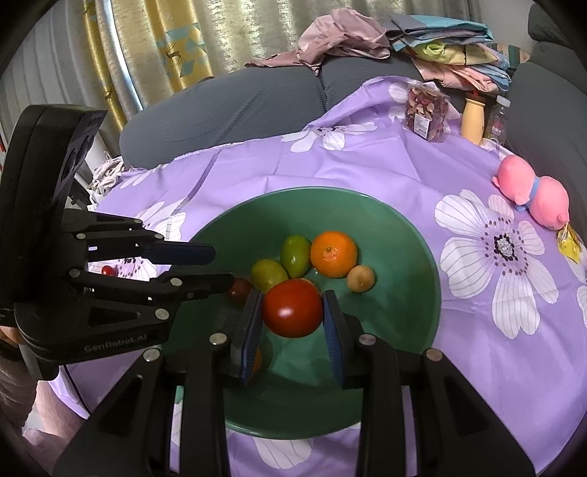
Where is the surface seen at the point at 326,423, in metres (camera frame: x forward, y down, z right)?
(0.082, 0.089, 0.015)

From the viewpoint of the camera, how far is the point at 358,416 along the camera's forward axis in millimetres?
78

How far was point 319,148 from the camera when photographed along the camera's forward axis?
0.392 m

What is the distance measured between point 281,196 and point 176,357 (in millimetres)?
177

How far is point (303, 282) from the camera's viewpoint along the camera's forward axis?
11.3cm

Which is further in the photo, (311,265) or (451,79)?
(451,79)

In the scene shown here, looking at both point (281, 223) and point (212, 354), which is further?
point (281, 223)

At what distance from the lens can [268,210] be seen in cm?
22.6

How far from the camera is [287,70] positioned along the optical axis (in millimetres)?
487

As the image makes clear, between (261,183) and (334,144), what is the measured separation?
0.568 feet

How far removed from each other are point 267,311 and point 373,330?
0.112 m

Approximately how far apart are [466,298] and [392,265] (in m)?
0.101

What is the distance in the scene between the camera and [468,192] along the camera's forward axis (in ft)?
0.942

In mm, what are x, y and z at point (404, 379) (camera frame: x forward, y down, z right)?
(62, 50, 39)

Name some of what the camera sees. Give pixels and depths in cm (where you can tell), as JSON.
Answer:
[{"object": "green bowl", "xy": [415, 235], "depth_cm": 14.5}, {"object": "pink plush toy", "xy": [532, 191]}, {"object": "dark red tomato", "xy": [239, 289], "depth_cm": 21.1}, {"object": "small red fruit", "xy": [107, 270], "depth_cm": 28.0}]

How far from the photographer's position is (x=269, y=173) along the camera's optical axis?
388 millimetres

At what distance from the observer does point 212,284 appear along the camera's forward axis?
0.138 meters

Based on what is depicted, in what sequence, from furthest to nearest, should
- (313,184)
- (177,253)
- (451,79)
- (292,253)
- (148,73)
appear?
(148,73) → (451,79) → (313,184) → (292,253) → (177,253)
